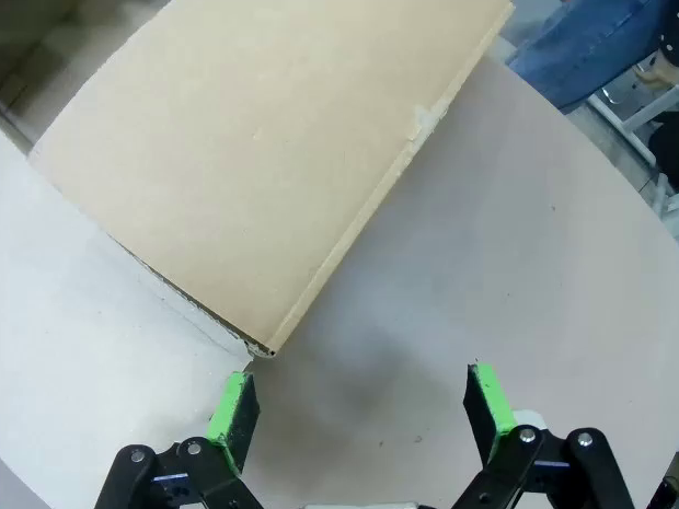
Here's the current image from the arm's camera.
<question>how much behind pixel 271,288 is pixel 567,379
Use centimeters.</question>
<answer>Depth-wise, pixel 567,379 exceeds pixel 271,288 by 12.1 cm.</answer>
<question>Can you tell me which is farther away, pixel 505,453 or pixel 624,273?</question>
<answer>Of pixel 505,453 and pixel 624,273, the more distant from the viewpoint is pixel 624,273.</answer>
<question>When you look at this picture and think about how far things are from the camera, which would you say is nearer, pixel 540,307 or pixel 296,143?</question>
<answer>From the camera's viewpoint, the closer of pixel 540,307 and pixel 296,143 is pixel 296,143.</answer>
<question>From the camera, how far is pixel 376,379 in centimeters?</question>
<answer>The distance between the lens and pixel 376,379 is 25.0 cm.</answer>
